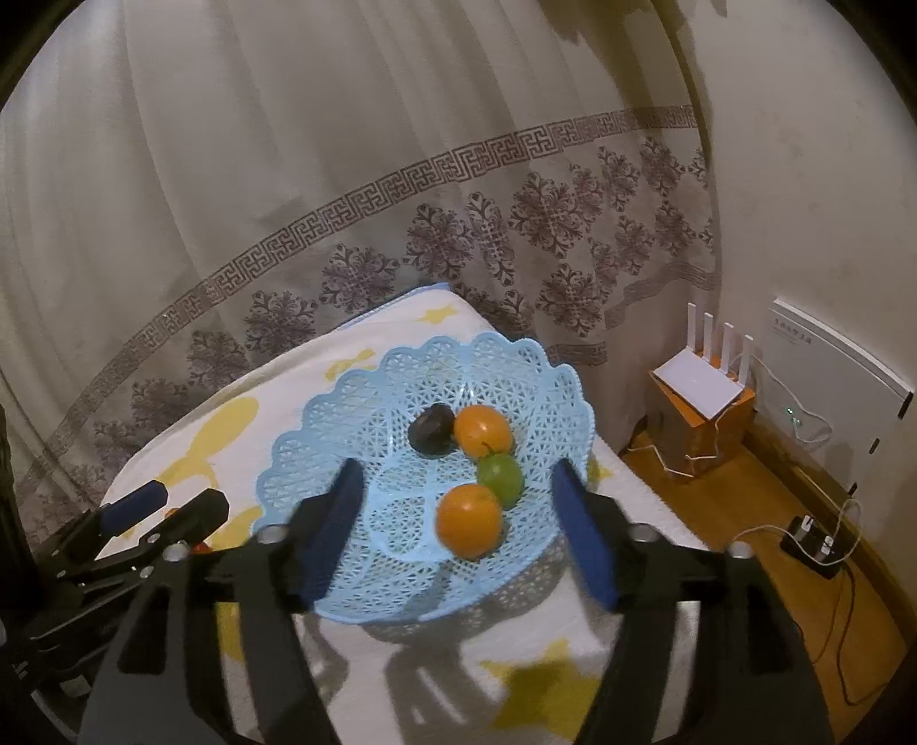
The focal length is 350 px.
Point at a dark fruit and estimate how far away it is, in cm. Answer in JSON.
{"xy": [431, 430], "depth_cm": 24.6}
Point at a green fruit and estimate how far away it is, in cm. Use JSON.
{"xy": [498, 471], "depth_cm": 19.6}
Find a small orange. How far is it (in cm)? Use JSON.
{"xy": [469, 513], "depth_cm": 17.0}
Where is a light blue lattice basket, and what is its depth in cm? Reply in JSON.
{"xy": [396, 572], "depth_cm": 18.4}
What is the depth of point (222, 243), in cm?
45.2
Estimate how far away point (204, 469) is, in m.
0.365
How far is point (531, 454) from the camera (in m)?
0.216
